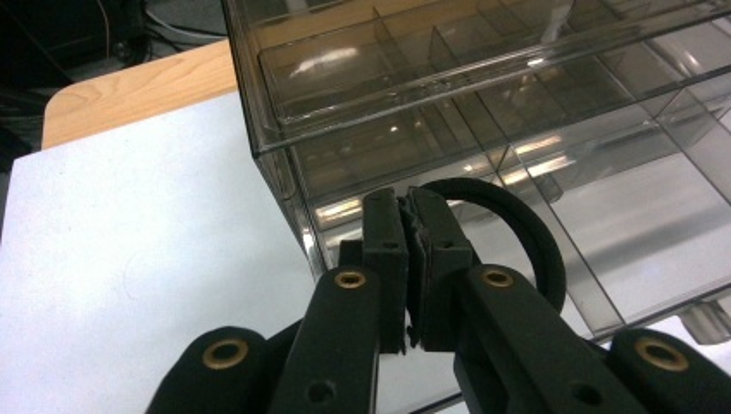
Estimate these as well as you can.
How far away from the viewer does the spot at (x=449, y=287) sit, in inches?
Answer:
About 3.1in.
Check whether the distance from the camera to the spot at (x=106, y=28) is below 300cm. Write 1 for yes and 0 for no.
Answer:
1
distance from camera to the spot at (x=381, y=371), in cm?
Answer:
That's 17.9cm.
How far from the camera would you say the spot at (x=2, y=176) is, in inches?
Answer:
About 41.9in.
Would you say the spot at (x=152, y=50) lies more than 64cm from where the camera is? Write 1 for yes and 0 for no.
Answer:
1
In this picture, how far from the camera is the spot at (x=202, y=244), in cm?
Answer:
About 22.0cm from the camera.
